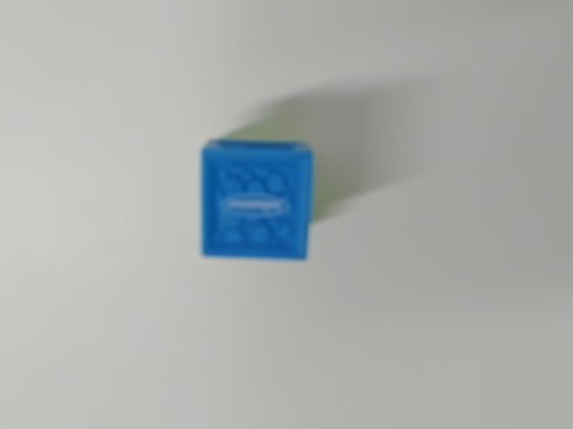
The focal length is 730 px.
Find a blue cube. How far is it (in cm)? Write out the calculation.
Location: (256, 181)
Endpoints: (202, 199), (311, 199)
Size in pixels = 311 - 202 = 109 px
Real size ~ 5.3 cm
Distance from the camera = focal length * real size / size in pixels = 730 * 5.3 / 109 = 35.5 cm
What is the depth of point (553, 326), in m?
0.48
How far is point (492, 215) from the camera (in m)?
0.46
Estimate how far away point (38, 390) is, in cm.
50.1
